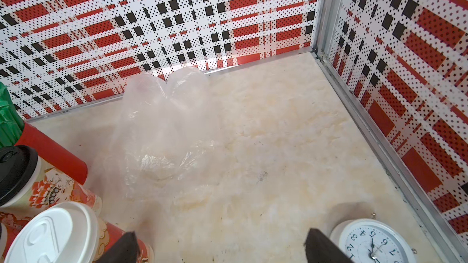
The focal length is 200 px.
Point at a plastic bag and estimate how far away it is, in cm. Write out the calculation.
Pixel: (166, 136)
Edge pixels: (111, 139), (220, 125)
Apparent size = sqrt((220 - 111)^2 + (139 - 125)^2) = 110 px
Physical size ≈ 28.2 cm
Depth = focal length * physical size / apparent size = 200 * 28.2 / 110 = 51.3 cm
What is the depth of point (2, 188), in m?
0.254
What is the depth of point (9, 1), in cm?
42.7
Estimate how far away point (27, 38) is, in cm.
48.9
